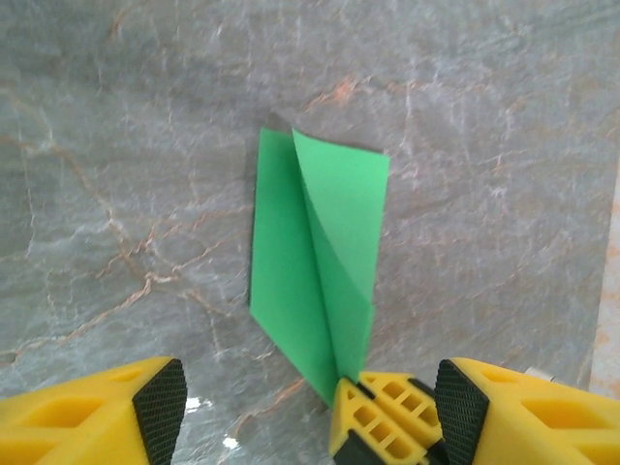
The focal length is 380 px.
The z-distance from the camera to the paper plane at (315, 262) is 225 mm.
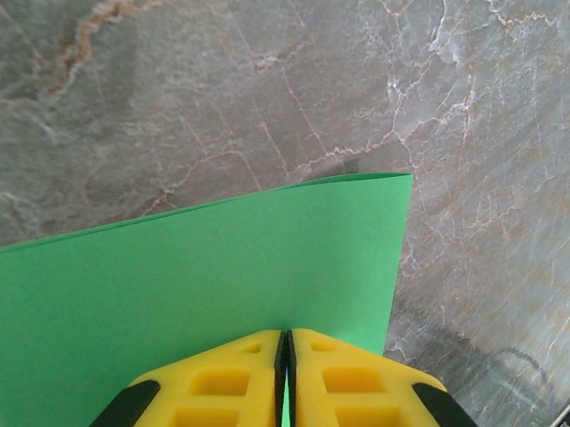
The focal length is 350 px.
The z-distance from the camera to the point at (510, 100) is 117 mm.
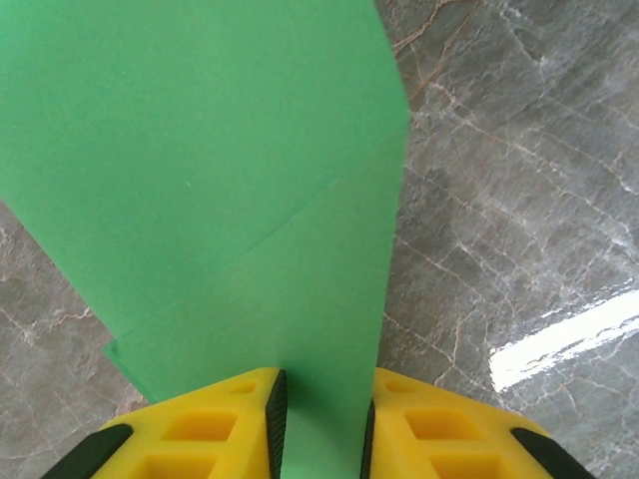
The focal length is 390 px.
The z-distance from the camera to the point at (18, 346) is 130 mm.
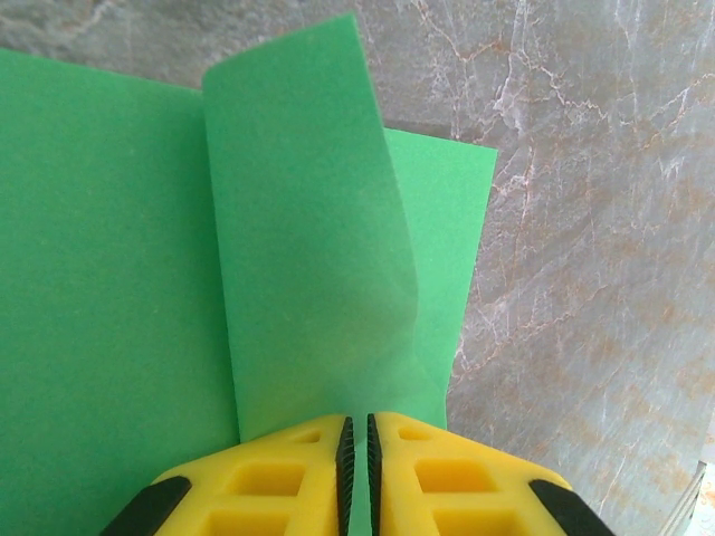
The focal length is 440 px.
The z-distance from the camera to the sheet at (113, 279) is 58 mm.
